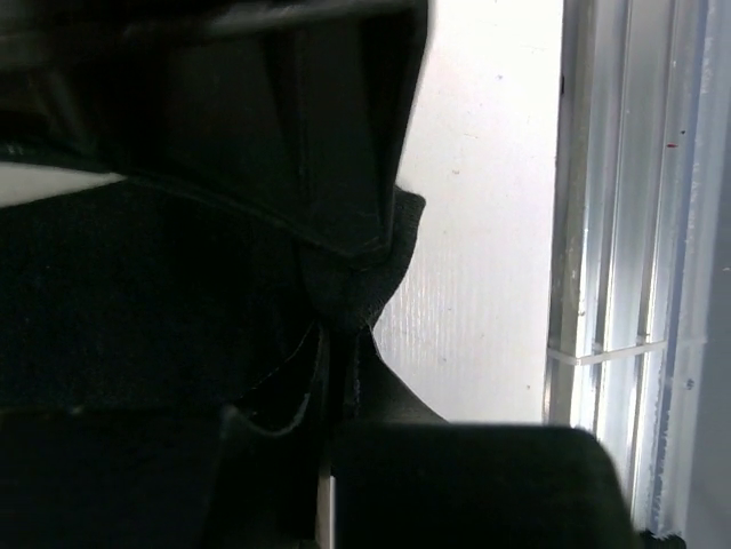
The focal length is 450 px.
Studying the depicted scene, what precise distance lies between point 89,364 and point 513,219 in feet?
0.533

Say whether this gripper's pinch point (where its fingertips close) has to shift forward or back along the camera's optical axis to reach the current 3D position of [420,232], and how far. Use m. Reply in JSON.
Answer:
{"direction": "forward", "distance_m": 0.020}

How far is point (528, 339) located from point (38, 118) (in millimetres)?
185

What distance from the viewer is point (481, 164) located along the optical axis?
175mm

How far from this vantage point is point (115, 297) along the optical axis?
13.7 centimetres

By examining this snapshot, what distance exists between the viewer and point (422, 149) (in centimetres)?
16.5

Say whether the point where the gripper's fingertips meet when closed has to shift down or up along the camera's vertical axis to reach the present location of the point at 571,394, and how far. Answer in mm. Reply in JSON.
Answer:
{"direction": "down", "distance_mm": 37}

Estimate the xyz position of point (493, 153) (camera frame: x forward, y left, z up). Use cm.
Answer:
(17.7, -5.2, 4.9)

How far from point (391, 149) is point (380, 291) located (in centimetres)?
5.1

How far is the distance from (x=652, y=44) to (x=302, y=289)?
192mm

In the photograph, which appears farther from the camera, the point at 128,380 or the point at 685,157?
the point at 685,157

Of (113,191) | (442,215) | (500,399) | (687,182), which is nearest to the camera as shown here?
(113,191)

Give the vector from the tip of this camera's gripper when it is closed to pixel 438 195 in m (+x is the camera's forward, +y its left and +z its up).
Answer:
(0.020, -0.034, 0.049)

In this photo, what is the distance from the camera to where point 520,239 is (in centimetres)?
18.7

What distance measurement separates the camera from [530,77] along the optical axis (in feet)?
0.586

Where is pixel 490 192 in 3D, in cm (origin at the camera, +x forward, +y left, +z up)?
(17.9, -5.1, 3.4)

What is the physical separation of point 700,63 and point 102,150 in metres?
0.257

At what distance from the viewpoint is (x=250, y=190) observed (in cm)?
10.1

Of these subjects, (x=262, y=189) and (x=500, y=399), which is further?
(x=500, y=399)

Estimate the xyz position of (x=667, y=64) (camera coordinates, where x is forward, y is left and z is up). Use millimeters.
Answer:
(203, -140, 98)

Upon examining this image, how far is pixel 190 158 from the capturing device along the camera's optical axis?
0.091 metres

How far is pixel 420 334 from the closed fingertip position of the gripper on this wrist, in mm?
38

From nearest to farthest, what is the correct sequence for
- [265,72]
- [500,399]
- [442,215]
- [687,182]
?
[265,72]
[442,215]
[500,399]
[687,182]

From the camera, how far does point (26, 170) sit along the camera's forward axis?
0.400ft

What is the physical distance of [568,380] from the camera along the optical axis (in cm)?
20.8

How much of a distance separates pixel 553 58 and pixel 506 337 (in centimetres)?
11.7

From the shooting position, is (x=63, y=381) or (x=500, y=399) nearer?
(x=63, y=381)
